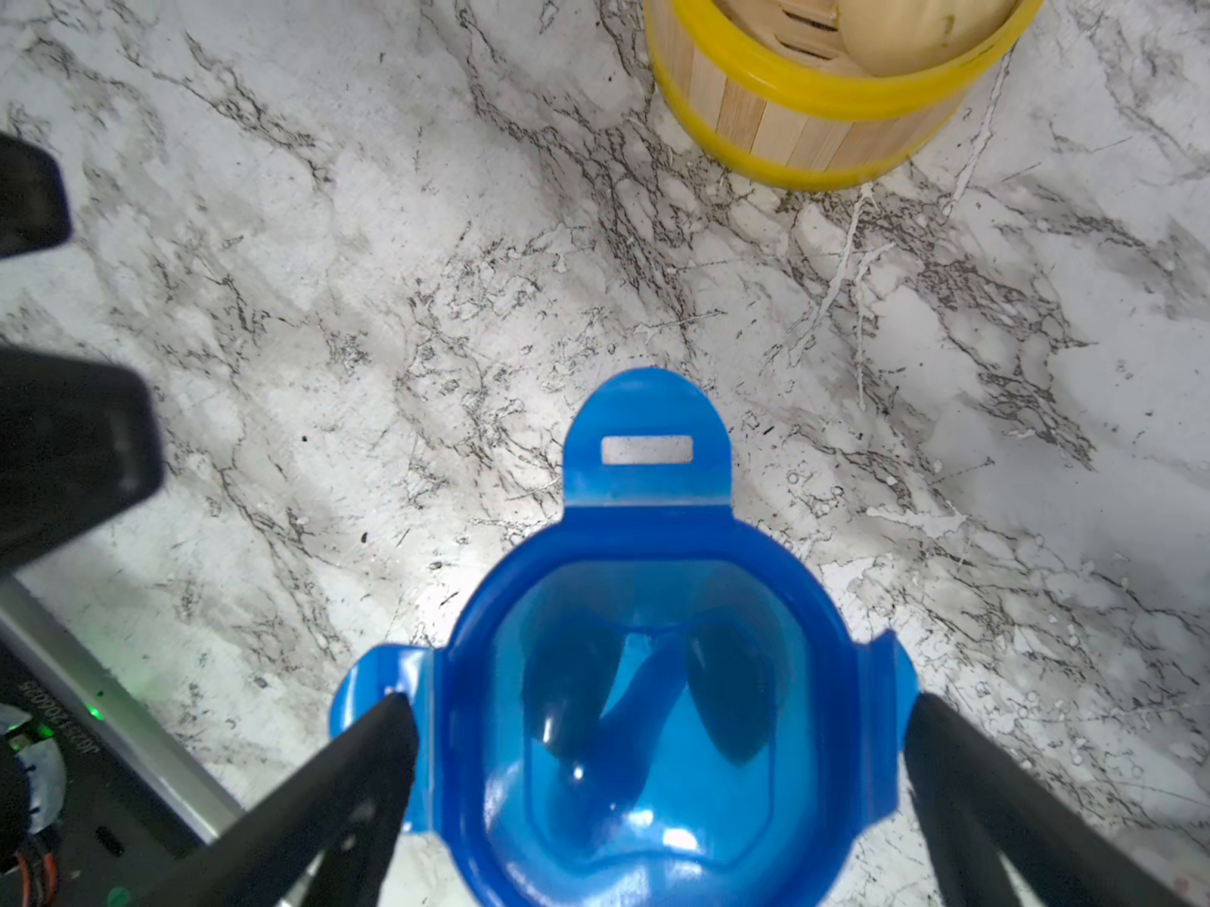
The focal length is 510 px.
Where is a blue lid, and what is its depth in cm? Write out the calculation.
Location: (659, 719)
Endpoints: (498, 565), (841, 866)
Size in the image = sqrt((841 - 498)^2 + (866 - 565)^2) = 456 px
Physical size ≈ 8.5 cm
Distance from the camera = focal length * physical size / size in the image = 510 * 8.5 / 456 = 9.5 cm
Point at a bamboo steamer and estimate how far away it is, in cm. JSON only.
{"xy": [770, 96], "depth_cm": 19.9}
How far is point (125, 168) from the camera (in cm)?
24.9
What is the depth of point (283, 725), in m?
0.238
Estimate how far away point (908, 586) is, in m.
0.246
